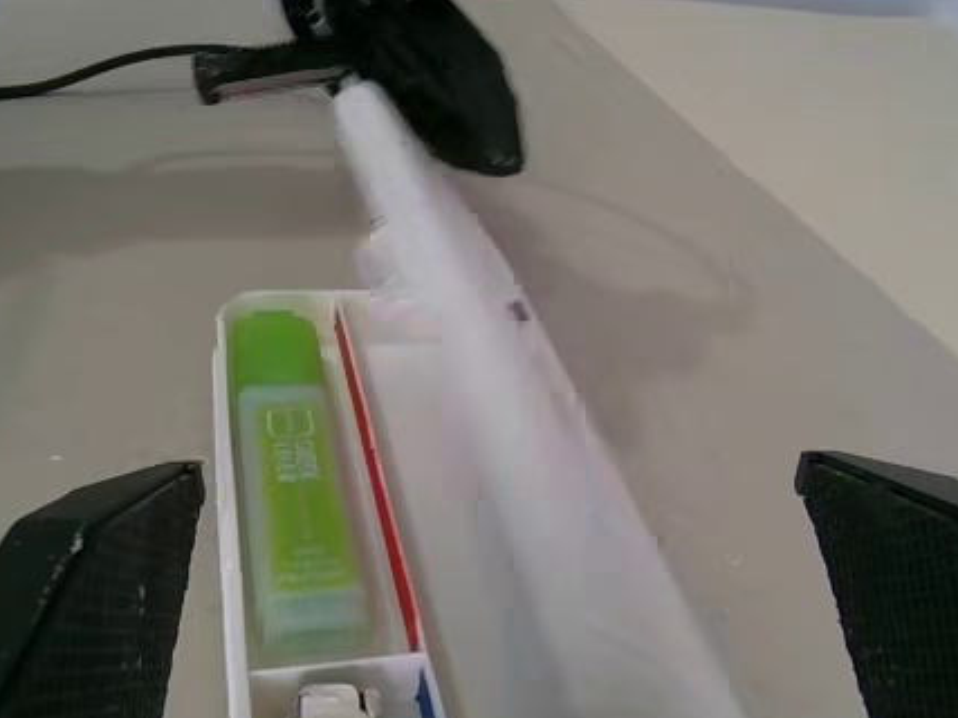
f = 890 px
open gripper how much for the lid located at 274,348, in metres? It measures about 0.026 metres.
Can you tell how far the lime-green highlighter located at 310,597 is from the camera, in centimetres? Looks like 20.0 centimetres.
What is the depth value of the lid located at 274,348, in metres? It's roughly 0.257 metres from the lens.
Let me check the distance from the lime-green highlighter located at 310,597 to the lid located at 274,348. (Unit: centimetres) Roughly 8.5 centimetres.
